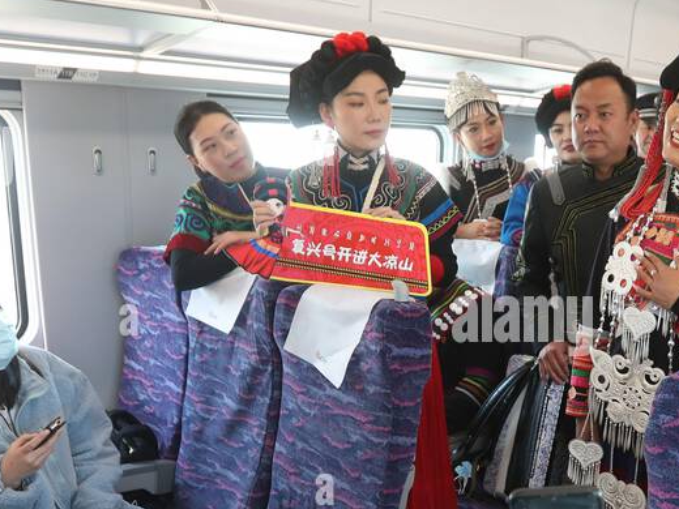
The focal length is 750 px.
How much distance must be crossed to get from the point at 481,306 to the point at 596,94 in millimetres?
1033

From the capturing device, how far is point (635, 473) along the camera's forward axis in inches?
78.4

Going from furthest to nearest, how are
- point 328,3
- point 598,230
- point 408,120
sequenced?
point 408,120 > point 328,3 > point 598,230

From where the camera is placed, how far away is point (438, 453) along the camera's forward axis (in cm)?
252

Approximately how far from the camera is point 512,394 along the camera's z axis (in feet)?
9.80

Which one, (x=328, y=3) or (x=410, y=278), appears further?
(x=328, y=3)

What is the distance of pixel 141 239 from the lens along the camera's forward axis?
453cm

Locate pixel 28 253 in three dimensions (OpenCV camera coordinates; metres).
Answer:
(-1.48, 0.04, 4.31)

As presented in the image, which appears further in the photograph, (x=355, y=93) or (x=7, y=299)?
(x=7, y=299)

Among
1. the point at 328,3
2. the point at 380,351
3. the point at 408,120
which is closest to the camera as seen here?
the point at 380,351

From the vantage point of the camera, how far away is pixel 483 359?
3.52 metres

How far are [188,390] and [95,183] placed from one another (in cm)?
143

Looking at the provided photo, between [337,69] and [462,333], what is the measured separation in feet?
4.02

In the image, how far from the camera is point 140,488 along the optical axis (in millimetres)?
3438

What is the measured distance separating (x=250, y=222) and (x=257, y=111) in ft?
5.44

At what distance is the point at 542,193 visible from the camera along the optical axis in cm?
289

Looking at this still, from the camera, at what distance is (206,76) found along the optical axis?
12.9 feet

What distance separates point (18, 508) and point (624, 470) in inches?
75.0

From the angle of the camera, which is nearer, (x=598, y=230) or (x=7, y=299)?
(x=598, y=230)

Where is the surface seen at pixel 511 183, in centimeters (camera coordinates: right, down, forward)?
(104, -42, 456)

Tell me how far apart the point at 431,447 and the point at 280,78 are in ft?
7.66

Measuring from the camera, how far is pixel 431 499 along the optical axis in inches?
98.2

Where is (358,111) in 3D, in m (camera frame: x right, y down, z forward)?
(0.10, -0.54, 3.12)
